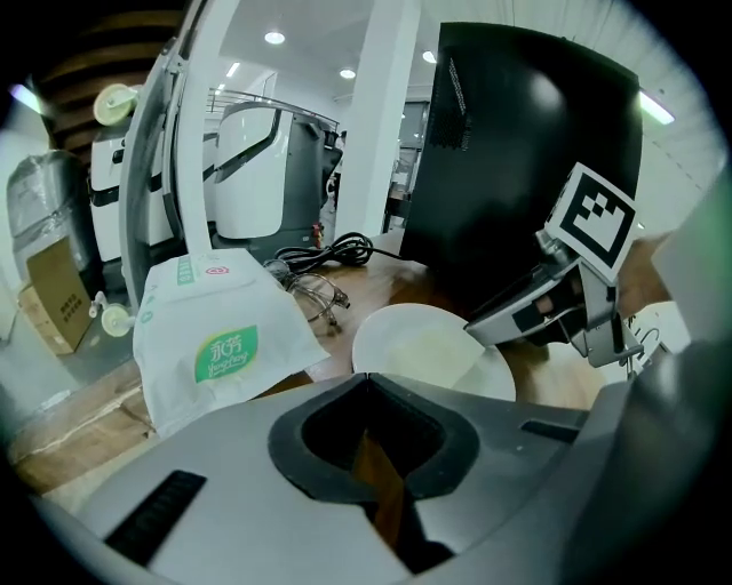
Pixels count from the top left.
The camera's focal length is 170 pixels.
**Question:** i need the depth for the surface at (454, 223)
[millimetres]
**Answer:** The depth is 269 mm.

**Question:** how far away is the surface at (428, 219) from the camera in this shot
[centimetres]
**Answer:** 29 cm or so.

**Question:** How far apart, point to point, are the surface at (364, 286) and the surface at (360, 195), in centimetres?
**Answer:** The distance is about 104 cm.

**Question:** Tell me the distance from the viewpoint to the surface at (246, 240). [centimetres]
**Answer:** About 101 cm.

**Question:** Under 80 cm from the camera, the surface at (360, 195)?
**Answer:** No.

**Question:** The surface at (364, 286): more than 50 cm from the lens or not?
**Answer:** No.

